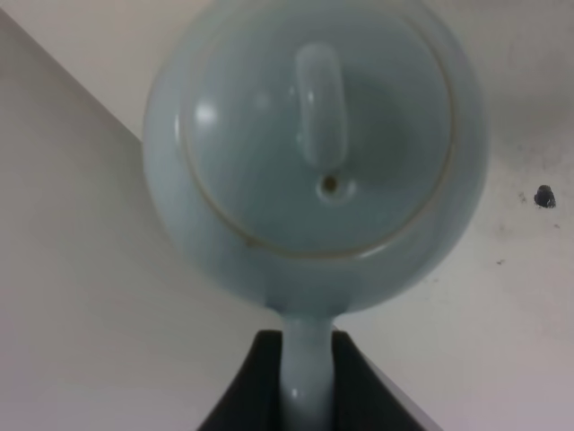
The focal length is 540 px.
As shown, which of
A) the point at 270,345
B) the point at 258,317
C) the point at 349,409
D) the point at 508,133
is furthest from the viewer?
the point at 258,317

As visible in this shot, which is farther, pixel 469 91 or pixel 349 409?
pixel 469 91

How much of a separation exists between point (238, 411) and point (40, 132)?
1.117 ft

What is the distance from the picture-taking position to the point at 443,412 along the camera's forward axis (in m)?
0.394

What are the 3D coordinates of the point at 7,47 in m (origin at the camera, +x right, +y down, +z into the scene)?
(-0.192, -0.116, 0.371)

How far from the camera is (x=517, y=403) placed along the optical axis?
13.30 inches

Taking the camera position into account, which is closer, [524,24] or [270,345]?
[270,345]

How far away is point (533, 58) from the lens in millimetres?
184

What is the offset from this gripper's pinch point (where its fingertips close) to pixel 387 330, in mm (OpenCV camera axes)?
(59, 43, 235)

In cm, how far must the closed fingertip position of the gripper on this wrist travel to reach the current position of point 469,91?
12.3

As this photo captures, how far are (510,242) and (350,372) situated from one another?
0.563 ft

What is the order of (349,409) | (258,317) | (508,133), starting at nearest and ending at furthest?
1. (349,409)
2. (508,133)
3. (258,317)

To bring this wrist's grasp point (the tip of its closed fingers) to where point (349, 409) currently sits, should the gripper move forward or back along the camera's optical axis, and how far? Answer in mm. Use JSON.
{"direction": "back", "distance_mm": 33}

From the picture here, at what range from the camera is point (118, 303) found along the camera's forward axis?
0.373m

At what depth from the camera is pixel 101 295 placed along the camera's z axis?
1.209 feet

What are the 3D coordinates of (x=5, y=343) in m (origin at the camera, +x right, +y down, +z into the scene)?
(-0.175, 0.076, 0.335)

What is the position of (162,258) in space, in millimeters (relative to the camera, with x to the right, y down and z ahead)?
(-93, 28, 393)

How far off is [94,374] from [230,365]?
0.305 ft

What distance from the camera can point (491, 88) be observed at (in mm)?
199

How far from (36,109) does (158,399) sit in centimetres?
21.4

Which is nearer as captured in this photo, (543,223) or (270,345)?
(270,345)

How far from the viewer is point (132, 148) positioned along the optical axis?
0.390 meters

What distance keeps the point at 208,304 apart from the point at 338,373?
309 millimetres

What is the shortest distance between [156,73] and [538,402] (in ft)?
0.949

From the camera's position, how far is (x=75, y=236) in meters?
0.370

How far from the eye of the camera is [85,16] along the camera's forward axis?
29.2cm

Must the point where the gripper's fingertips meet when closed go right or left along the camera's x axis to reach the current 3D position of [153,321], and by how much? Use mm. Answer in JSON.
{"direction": "left", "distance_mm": 99}
